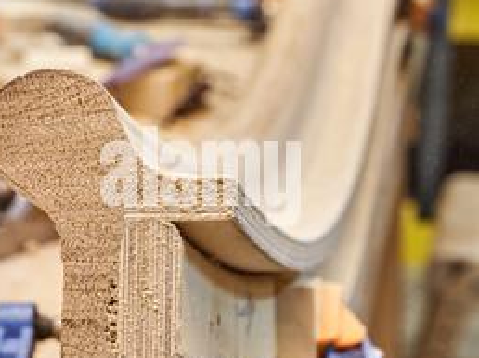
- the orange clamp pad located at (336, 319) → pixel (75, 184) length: 0.9 ft
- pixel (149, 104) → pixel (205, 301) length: 2.8 ft
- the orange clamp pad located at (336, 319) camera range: 5.1 ft
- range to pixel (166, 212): 4.4 ft
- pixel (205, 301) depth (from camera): 4.6 ft
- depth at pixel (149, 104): 7.4 ft
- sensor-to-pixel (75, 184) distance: 4.4 ft
